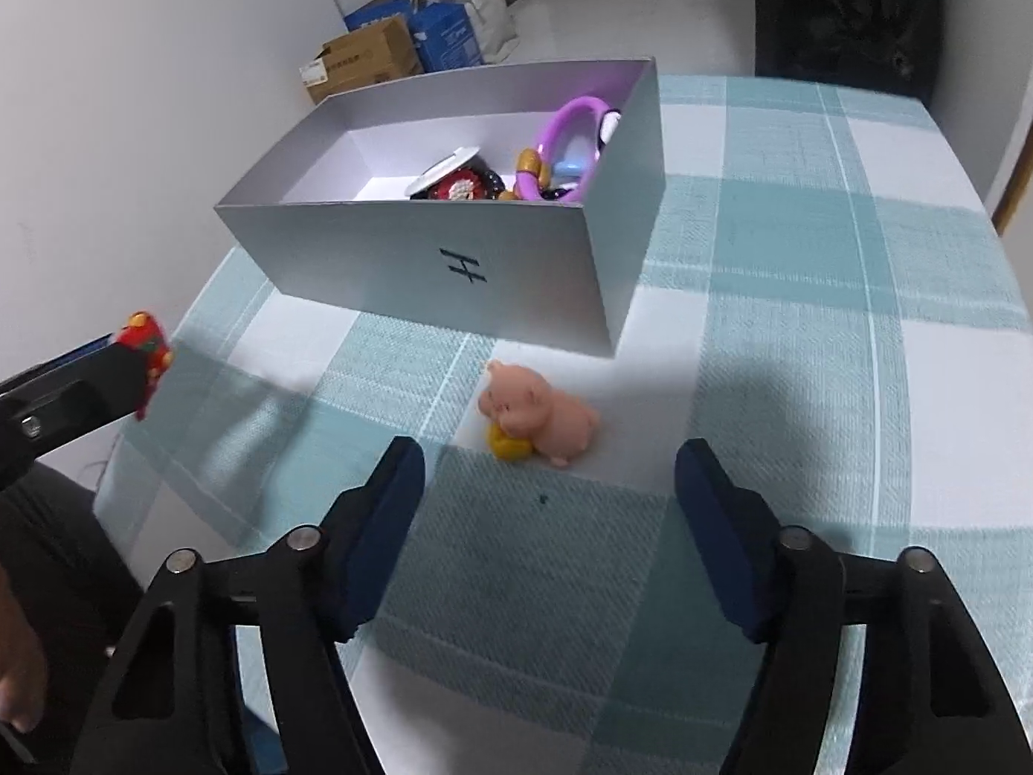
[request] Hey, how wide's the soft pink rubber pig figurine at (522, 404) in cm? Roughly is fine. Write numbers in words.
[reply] Two centimetres
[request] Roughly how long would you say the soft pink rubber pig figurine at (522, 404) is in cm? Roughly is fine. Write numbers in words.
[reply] Three centimetres
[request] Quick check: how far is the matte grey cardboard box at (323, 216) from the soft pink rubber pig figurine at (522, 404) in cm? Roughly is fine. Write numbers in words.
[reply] Nine centimetres
